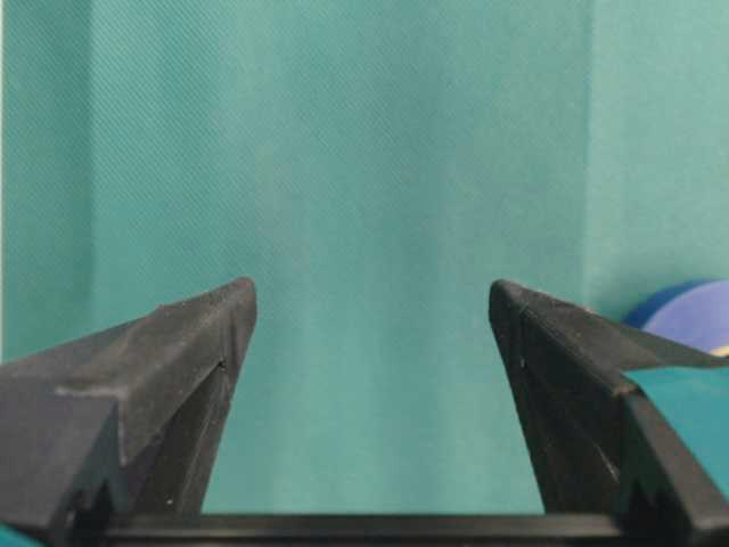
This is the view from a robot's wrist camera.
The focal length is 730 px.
Query: camera to the spot at pixel 570,236 distance pls
Result: It's about 22.6 cm away.
Query: Give the depth of the spot at pixel 362,255 relative to the camera.
Result: The camera is 22.3 cm from the spot at pixel 362,255.
Query: How much distance separates the camera from the spot at pixel 502,229?
Result: Roughly 22.5 cm.
